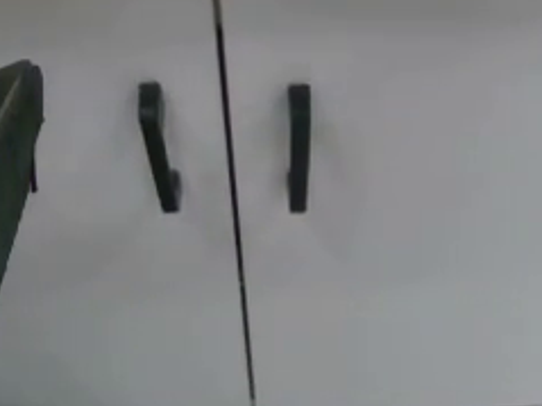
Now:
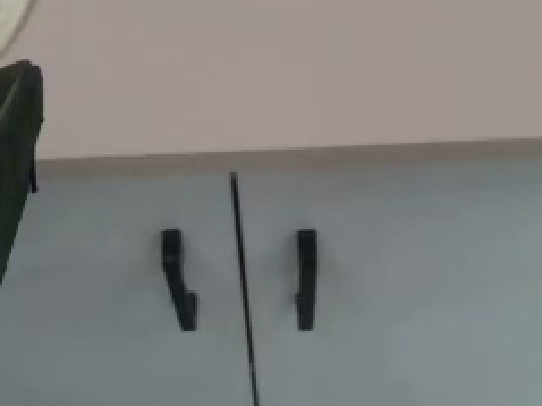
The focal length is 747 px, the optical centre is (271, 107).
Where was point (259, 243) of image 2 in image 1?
[245, 94]
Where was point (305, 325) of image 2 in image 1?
[297, 207]
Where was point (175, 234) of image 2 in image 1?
[154, 89]
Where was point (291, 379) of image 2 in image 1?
[282, 291]
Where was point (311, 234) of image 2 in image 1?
[304, 90]
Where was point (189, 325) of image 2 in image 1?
[170, 204]
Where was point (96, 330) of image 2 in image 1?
[72, 223]
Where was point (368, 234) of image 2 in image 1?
[363, 89]
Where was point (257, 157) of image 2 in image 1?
out of view
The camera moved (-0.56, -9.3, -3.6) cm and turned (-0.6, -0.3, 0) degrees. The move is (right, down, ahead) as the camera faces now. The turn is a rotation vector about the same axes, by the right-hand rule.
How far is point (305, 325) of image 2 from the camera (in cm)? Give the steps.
Same point in image 1: (297, 207)
Lens distortion: small
Without the rotation = (297, 207) rotated by (0.6, 0.3, 0) degrees = (301, 199)
Disparity in y = 199 - 325 = -126 px
Pixels from centre = 199 - 107 = 92 px
Depth = (focal length * move down - pixels from centre * move ahead) / disparity = (747 * (-9.3) - 92 * (-3.6)) / (-126) = (-6947.1 - (-331.2)) / (-126) = -6615.9 / (-126) = 52.5 cm
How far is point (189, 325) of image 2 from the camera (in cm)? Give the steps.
Same point in image 1: (170, 204)
Lens distortion: small
Without the rotation = (170, 204) rotated by (0.6, 0.3, 0) degrees = (174, 196)
Disparity in y = 196 - 325 = -129 px
Pixels from centre = 196 - 107 = 89 px
Depth = (focal length * move down - pixels from centre * move ahead) / disparity = (747 * (-9.3) - 89 * (-3.6)) / (-129) = (-6947.1 - (-320.4)) / (-129) = -6626.7 / (-129) = 51.4 cm
